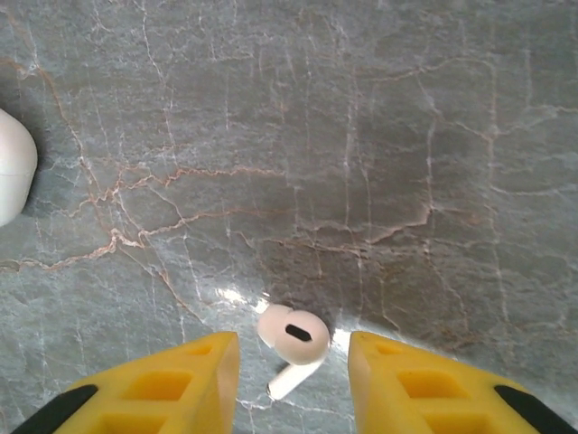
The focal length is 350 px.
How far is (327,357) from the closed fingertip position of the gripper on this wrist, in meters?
0.023

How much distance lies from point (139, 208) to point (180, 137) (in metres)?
0.030

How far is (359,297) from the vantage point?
0.104m

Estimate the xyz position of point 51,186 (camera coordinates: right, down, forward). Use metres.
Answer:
(-0.091, -0.010, 0.132)

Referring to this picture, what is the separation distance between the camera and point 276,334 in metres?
0.103

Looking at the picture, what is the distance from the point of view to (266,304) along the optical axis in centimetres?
11.4

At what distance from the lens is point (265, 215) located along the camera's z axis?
10.8cm

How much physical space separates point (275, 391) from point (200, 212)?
63 millimetres

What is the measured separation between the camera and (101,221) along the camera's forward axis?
0.419 ft

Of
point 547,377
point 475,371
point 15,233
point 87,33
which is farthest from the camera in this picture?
point 15,233

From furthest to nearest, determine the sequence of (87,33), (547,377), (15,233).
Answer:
1. (15,233)
2. (87,33)
3. (547,377)

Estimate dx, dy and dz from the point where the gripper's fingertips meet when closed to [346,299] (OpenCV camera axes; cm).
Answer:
(1.6, -1.0, 1.2)

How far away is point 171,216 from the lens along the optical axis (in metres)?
0.118

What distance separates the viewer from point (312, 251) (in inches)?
4.17

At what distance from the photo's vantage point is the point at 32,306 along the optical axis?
5.81 inches

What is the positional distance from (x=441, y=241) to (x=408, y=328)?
2.7cm

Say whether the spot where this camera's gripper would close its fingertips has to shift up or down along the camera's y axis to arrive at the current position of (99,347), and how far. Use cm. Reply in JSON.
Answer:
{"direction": "down", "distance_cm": 1.8}

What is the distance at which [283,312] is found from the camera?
10.6 cm

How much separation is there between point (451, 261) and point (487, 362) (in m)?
0.030

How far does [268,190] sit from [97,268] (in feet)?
0.251

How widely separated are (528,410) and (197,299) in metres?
0.096

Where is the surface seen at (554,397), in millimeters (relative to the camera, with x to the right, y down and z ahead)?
(70, 49, 93)

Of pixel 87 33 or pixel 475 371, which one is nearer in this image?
pixel 475 371

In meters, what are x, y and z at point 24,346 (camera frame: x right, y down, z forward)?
(-0.118, 0.058, 0.154)

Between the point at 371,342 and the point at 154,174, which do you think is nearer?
the point at 371,342

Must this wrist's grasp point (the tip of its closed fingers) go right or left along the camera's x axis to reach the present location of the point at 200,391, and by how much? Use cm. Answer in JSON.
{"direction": "left", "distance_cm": 1.7}

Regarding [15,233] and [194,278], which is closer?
[194,278]
